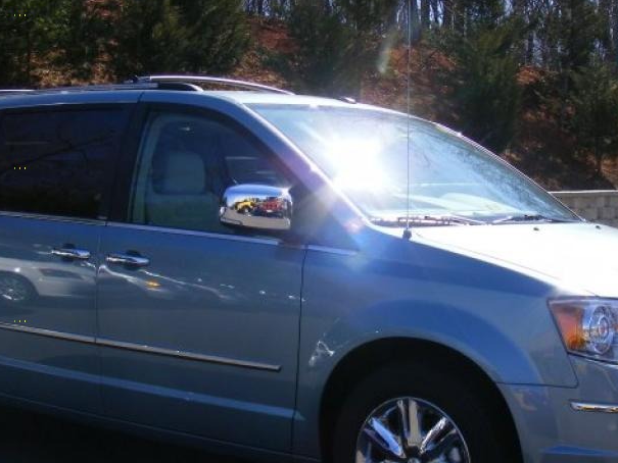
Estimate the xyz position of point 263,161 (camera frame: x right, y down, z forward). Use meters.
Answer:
(-0.21, -0.32, 4.71)

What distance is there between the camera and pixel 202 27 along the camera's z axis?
58.9 feet

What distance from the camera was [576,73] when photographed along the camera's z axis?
75.4 feet

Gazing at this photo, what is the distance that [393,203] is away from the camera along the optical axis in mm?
4663

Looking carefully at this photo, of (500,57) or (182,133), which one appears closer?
(182,133)

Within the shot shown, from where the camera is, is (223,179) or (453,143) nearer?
(223,179)

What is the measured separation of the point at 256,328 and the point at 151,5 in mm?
13633

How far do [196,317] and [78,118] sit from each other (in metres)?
1.47

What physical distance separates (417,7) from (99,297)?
25914 millimetres

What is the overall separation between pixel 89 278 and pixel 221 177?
2.65ft

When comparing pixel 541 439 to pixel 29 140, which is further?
pixel 29 140

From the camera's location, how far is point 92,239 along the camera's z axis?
503 cm

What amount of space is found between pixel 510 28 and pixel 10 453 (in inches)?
715

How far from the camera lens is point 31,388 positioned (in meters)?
5.36

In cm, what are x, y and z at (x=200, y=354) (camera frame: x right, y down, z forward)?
(-47, 54, 458)

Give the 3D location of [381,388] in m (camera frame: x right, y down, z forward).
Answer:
(0.29, 0.62, 4.11)

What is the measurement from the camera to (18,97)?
5883 mm

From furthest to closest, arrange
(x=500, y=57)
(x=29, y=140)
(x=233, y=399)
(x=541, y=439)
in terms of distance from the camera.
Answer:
(x=500, y=57) > (x=29, y=140) > (x=233, y=399) > (x=541, y=439)

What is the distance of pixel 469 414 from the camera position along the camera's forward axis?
12.8 ft

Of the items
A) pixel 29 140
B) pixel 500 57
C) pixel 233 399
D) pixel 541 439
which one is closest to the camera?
pixel 541 439

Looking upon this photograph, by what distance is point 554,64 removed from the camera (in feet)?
79.8

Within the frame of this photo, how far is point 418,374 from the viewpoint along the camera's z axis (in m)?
4.02

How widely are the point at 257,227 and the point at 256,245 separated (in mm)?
102
